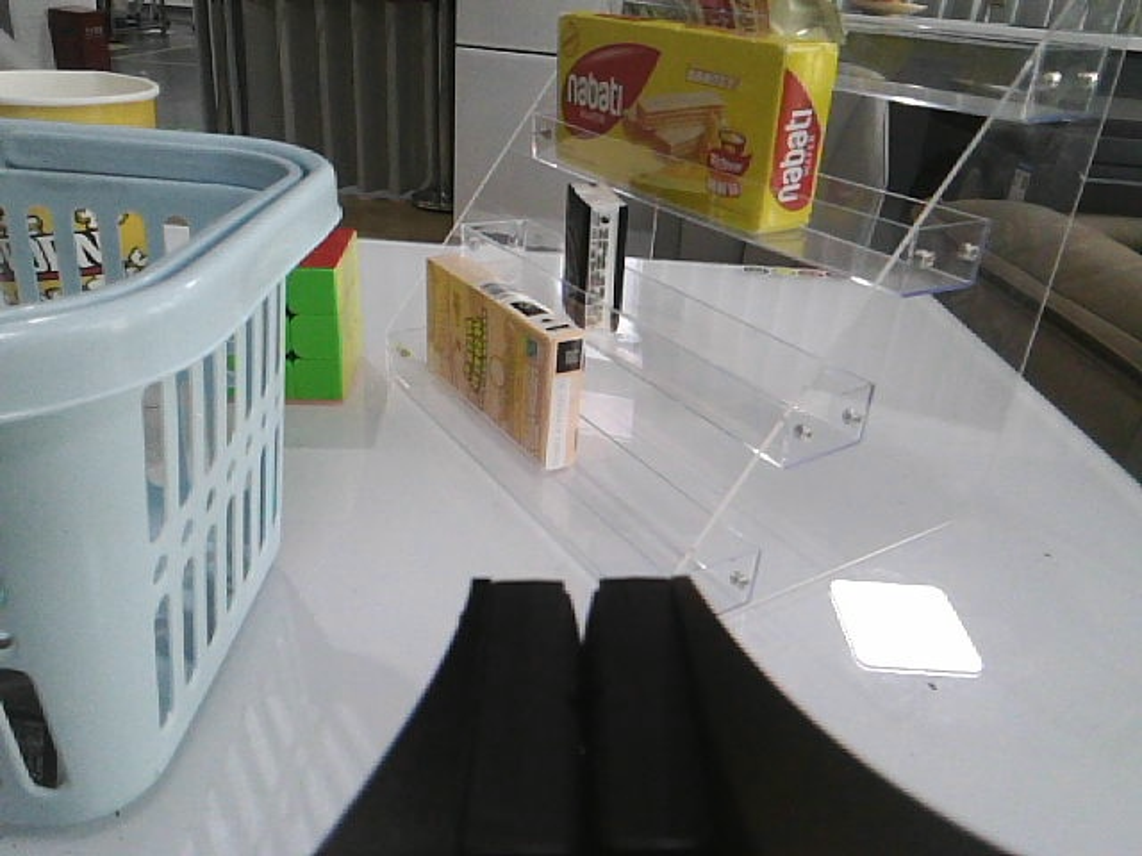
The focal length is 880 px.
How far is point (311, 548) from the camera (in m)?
0.427
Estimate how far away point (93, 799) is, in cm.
27.4
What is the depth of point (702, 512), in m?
0.481
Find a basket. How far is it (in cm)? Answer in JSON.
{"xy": [140, 382], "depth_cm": 19.9}
